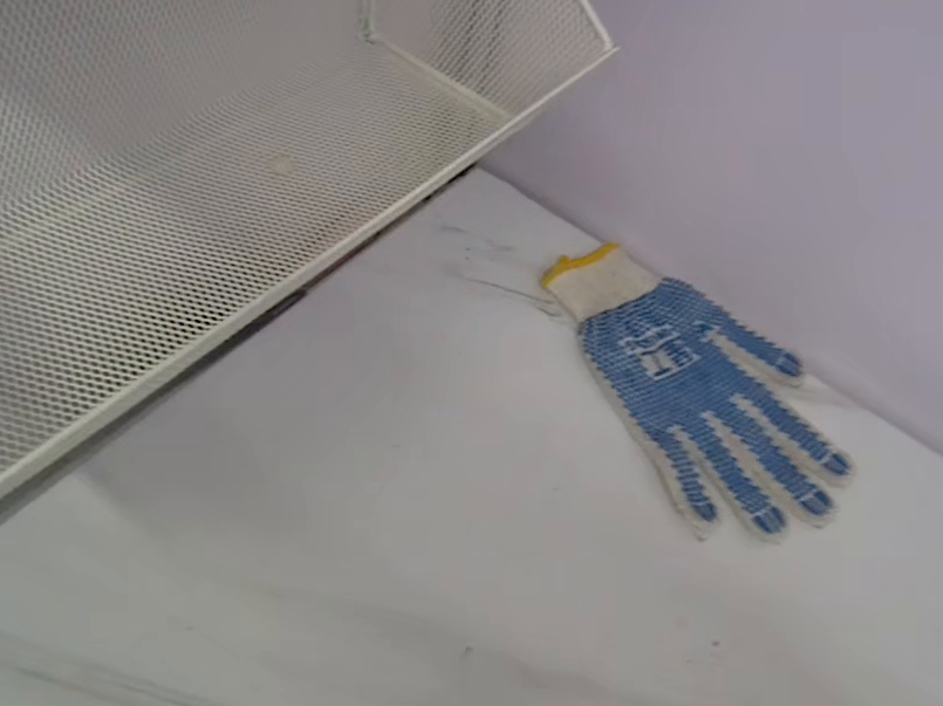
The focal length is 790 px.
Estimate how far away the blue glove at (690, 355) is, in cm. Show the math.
True size ≈ 19.1 cm
Edges: (633, 262), (789, 516)
Size in pixels = √((789 − 633)² + (516 − 262)²) = 298 px
Distance = focal length × true size ÷ size in pixels = 790 × 19.1 ÷ 298 = 50.6 cm
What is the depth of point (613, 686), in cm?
37.7
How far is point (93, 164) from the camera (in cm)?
30.3
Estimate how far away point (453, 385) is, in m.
0.474
